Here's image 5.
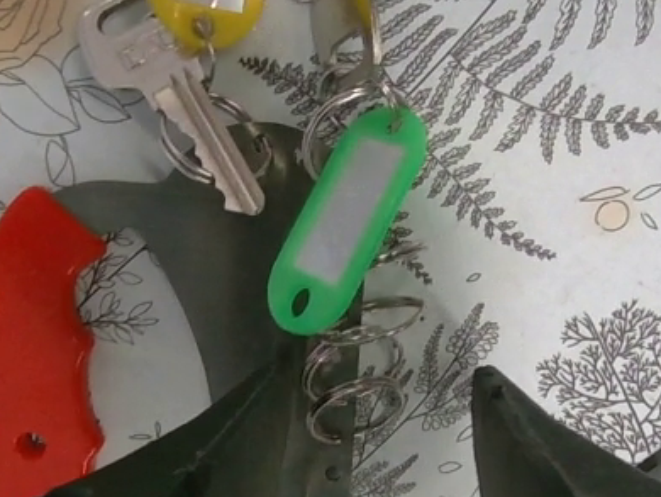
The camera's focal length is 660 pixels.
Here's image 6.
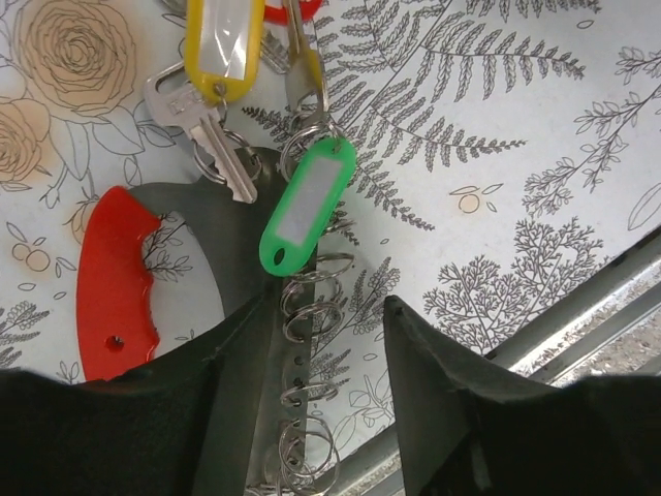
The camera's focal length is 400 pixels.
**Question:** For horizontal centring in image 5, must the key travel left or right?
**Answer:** Right

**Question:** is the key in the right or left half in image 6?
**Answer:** Left

